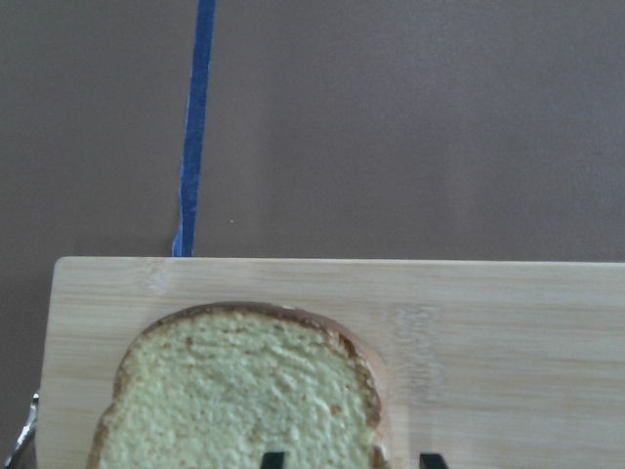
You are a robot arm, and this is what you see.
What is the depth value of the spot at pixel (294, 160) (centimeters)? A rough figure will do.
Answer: around 21 cm
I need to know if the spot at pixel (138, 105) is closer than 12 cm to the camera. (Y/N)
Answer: N
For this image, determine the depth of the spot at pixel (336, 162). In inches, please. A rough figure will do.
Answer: around 8 in
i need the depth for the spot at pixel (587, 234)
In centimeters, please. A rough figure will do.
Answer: around 19 cm
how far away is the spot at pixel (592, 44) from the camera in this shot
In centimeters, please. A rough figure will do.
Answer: around 20 cm
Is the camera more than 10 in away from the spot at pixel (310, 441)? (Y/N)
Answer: N
